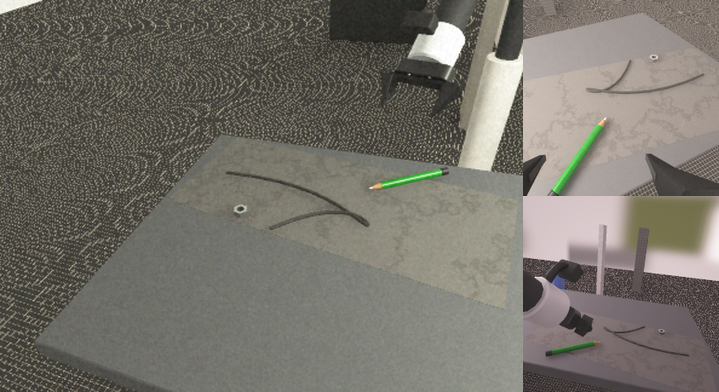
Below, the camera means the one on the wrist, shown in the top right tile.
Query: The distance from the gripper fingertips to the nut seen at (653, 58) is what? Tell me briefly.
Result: My estimate: 0.302 m.
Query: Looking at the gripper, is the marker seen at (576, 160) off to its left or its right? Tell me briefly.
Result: Left, I think.
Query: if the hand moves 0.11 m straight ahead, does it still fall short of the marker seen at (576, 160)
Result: no
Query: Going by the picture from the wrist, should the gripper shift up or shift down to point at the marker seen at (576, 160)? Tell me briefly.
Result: Down, as the camera sees it.
